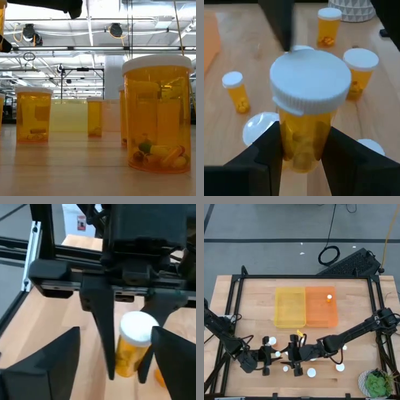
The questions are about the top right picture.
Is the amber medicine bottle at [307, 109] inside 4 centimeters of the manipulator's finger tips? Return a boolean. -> False
